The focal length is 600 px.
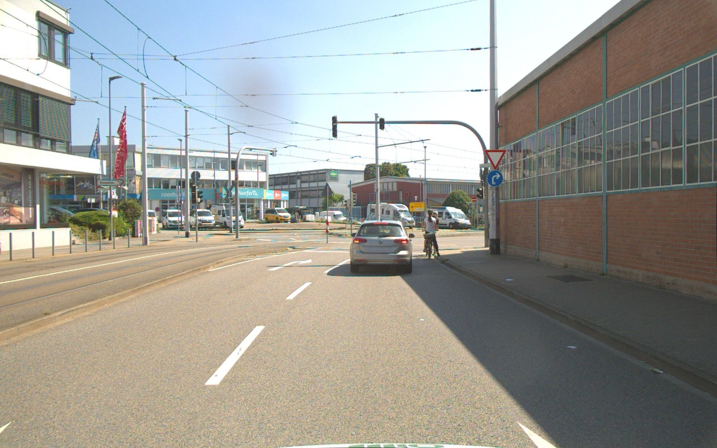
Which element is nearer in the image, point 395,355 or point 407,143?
point 395,355

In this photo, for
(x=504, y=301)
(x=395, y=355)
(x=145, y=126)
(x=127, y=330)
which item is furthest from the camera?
(x=145, y=126)

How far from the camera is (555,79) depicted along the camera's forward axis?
17.3 meters

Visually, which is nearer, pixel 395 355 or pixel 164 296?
pixel 395 355

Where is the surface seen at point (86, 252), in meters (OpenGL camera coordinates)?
(-12.14, -1.34, -26.34)

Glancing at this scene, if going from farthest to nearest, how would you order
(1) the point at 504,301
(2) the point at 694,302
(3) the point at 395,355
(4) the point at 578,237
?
(4) the point at 578,237, (1) the point at 504,301, (2) the point at 694,302, (3) the point at 395,355

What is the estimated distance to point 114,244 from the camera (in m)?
32.7

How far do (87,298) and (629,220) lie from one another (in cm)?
1077

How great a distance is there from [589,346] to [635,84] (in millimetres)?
6977

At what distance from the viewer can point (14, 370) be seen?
6078 millimetres

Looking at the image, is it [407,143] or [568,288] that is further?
[407,143]

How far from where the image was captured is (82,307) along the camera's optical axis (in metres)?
9.77

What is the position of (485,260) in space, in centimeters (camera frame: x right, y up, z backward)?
(403, -128, -2010)

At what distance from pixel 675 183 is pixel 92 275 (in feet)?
44.0

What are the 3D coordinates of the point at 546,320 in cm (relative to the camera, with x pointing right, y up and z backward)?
(280, -147, -928)

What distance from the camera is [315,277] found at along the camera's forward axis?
16.0 metres

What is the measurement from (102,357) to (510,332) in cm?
519

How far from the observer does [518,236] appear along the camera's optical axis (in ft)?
68.8

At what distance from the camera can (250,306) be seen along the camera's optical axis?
10.5 m

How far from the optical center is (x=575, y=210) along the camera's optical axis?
51.5ft

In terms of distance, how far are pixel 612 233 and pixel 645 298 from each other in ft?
11.4

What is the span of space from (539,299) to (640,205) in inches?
130

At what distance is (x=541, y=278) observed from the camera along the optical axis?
45.4 feet
